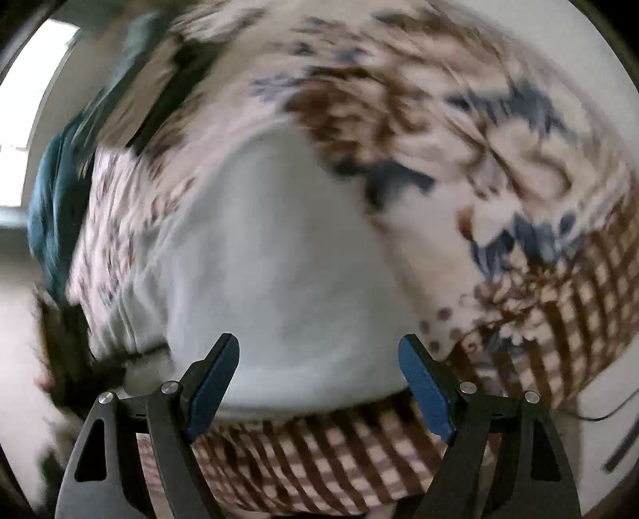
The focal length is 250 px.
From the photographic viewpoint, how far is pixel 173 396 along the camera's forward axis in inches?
2.51

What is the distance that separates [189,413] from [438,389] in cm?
8.5

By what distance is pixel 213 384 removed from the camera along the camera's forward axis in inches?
3.15

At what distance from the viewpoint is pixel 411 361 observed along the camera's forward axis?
0.10 meters

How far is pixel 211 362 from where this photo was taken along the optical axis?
85 mm

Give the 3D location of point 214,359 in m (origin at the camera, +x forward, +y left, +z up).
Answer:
(0.088, 0.043, -0.036)

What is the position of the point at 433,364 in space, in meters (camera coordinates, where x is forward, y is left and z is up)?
(0.085, -0.045, -0.038)

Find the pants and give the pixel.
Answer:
[279, 255]

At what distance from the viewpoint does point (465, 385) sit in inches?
2.78

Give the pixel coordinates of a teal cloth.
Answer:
(52, 208)

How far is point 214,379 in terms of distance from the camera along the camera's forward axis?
82 millimetres

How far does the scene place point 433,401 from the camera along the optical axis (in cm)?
7.2

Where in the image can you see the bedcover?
[460, 131]

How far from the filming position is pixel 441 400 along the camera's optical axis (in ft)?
0.22
